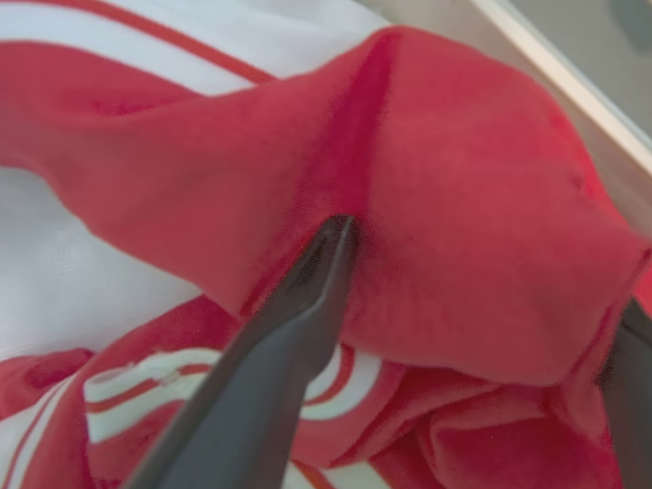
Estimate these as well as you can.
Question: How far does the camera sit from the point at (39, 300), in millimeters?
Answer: It's 166 millimeters away.

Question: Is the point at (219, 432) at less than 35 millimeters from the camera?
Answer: nope

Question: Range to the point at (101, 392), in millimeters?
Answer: Close to 117 millimeters.

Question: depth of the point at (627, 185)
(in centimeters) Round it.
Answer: I'd say 10 centimeters.

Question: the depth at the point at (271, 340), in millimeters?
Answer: The point at (271, 340) sits about 77 millimeters away.

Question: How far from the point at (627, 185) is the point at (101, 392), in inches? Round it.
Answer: I get 5 inches.

